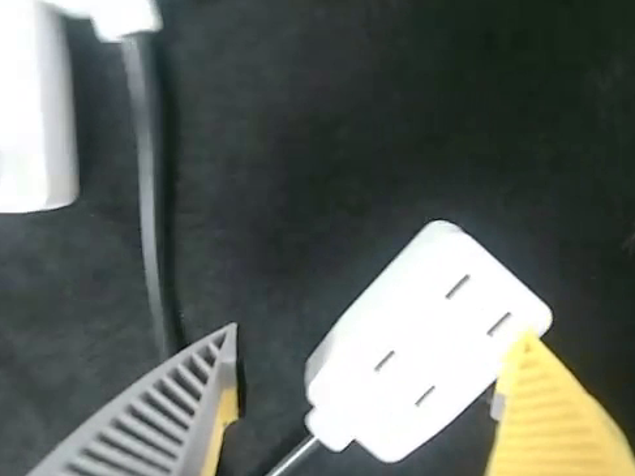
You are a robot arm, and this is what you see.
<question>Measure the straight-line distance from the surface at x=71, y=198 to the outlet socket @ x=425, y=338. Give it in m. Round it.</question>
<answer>Around 0.09 meters.</answer>
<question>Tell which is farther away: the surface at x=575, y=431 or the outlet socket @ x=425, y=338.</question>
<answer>The outlet socket @ x=425, y=338.</answer>
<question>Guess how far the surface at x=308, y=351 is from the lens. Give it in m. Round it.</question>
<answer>Around 0.15 meters.</answer>
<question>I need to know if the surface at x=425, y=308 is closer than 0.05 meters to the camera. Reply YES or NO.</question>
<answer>NO.</answer>
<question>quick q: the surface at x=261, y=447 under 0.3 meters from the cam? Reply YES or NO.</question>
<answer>YES.</answer>
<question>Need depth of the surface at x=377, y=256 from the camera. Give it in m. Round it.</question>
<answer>Around 0.14 meters.</answer>
